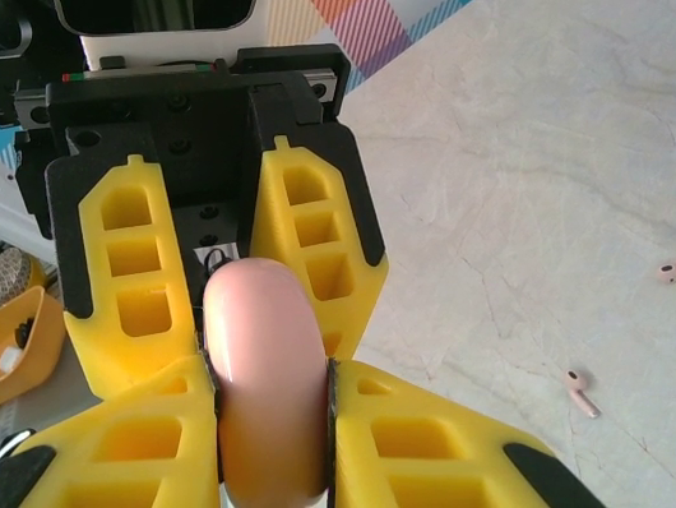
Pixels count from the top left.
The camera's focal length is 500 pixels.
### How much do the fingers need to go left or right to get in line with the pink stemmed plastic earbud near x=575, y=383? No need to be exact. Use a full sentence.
The arm's lateral step to align the jaws with the pink stemmed plastic earbud near x=575, y=383 is 21 cm to the right.

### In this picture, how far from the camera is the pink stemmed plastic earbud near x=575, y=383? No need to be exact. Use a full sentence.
Looking through the camera, the pink stemmed plastic earbud near x=575, y=383 is about 34 cm away.

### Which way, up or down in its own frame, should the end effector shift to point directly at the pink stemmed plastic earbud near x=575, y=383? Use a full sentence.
In the end effector's frame, pointing straight at the pink stemmed plastic earbud near x=575, y=383 requires the gripper to move down.

